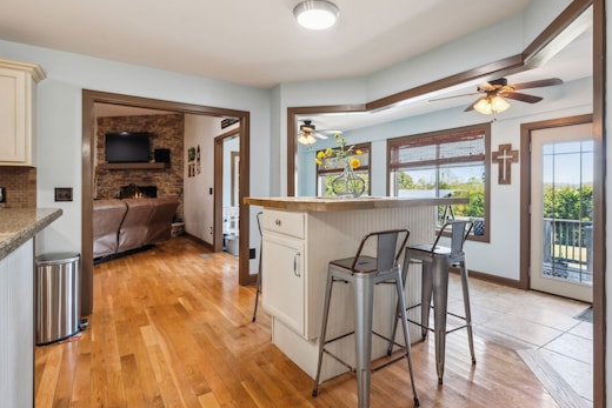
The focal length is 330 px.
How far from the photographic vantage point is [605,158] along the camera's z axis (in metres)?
1.37

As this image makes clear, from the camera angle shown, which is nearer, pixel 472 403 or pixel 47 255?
pixel 472 403

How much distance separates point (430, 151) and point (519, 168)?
4.53 feet

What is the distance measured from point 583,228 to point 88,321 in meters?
5.03

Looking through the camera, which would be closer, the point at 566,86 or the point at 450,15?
the point at 450,15

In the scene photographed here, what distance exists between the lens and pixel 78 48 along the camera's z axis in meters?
2.90

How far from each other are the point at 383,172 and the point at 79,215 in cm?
455

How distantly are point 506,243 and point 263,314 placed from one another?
318 centimetres

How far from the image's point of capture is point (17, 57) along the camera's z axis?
281 centimetres

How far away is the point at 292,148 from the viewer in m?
3.75

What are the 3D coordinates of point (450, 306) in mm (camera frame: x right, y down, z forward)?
(1442, 1016, 3263)

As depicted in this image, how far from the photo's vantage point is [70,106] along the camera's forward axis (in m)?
3.00

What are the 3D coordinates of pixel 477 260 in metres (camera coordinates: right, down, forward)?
(2.36, 0.77, 4.46)

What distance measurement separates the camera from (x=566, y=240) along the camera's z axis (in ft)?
12.0

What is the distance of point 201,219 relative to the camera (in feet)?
21.8

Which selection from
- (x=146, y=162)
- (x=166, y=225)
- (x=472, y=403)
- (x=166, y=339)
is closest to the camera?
(x=472, y=403)

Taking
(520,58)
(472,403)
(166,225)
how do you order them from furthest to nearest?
(166,225)
(520,58)
(472,403)

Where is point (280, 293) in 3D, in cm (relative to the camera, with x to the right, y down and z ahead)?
(-16, 58, 218)

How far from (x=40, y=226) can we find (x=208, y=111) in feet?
8.82

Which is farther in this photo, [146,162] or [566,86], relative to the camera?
[146,162]

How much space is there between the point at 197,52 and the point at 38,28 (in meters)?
1.15

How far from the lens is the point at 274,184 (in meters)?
3.93

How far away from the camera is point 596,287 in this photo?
1431mm
